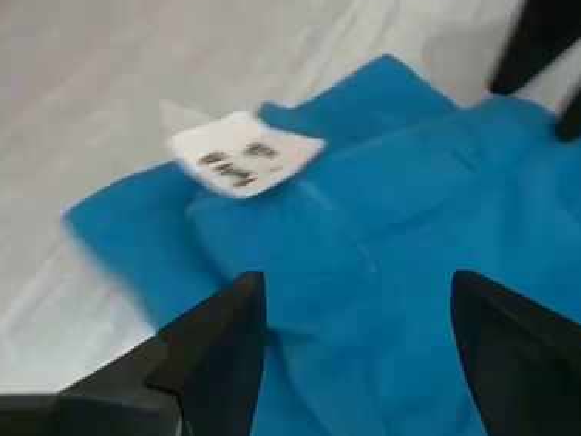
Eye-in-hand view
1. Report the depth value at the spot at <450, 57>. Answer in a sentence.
Relative to the camera, the spot at <450, 57> sits at a depth of 270 mm.
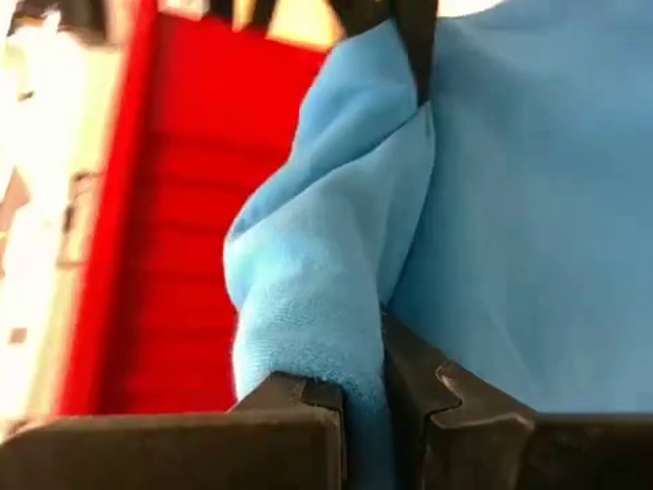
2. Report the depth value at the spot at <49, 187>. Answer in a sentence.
Relative to the camera, the spot at <49, 187> sits at a depth of 2426 mm.
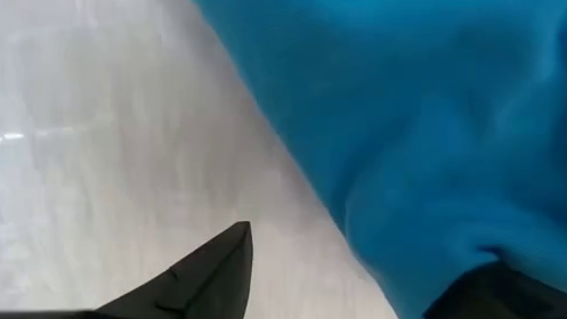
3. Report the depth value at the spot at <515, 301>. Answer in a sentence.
Relative to the camera, the spot at <515, 301> sits at a depth of 61 mm.
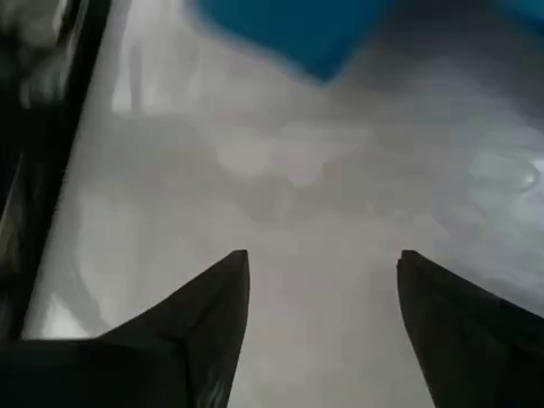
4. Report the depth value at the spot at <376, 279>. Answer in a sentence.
Relative to the camera, the spot at <376, 279> sits at a depth of 137 mm.
